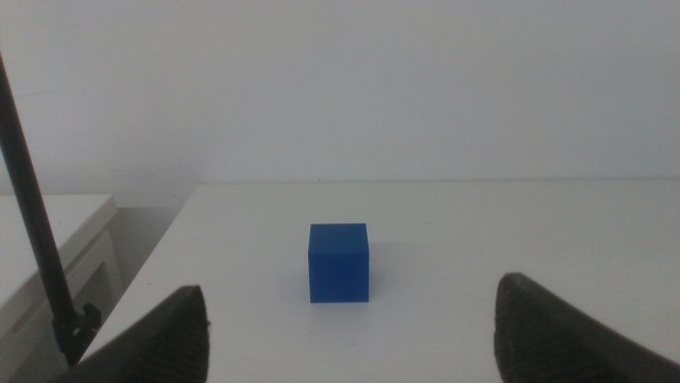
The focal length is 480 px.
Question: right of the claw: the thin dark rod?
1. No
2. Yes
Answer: 1

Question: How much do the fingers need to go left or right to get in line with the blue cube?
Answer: left by 0.5 centimeters

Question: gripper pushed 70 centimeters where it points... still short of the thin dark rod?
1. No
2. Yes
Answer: 1

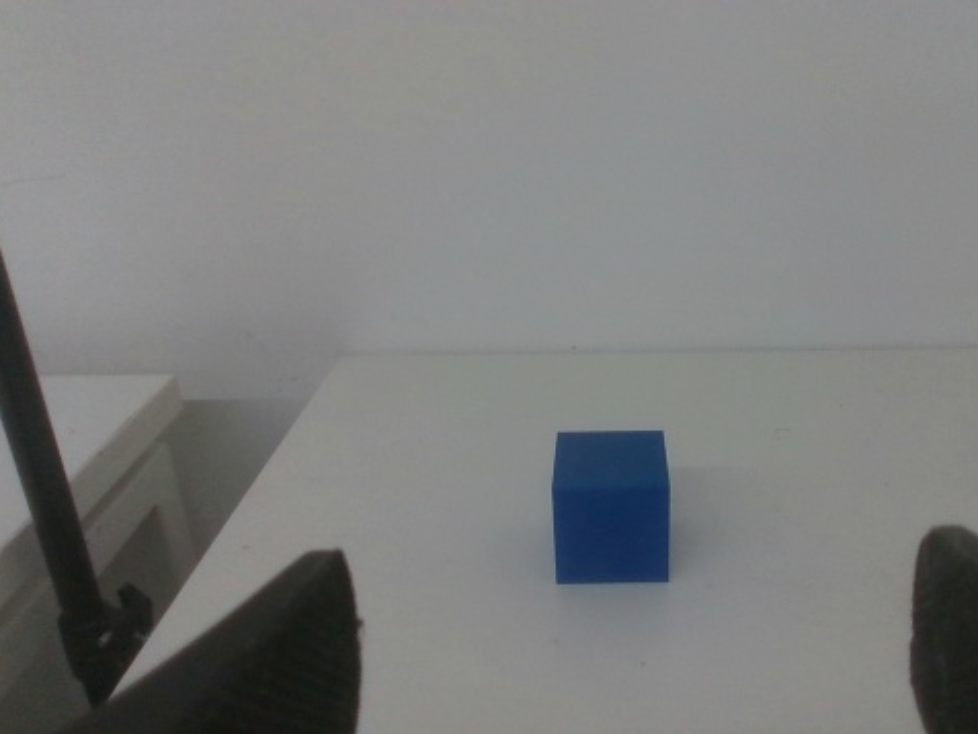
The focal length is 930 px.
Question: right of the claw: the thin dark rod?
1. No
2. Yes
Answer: 1

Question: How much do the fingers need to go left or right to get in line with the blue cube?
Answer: left by 0.5 centimeters

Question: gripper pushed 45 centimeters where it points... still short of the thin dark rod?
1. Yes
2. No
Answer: 2

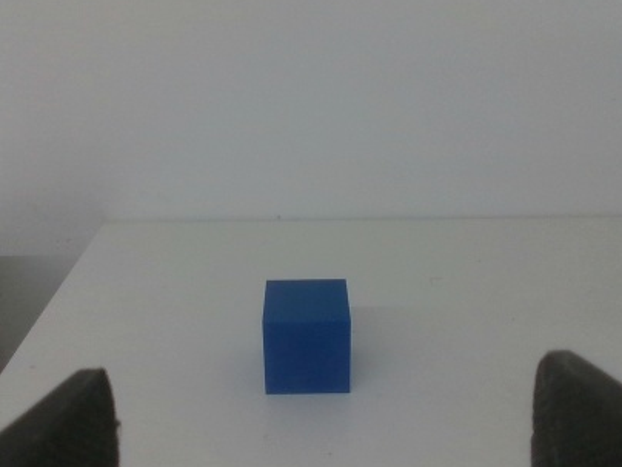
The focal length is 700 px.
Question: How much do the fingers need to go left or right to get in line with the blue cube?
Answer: left by 0.5 centimeters

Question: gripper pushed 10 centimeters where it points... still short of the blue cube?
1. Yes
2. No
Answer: 1

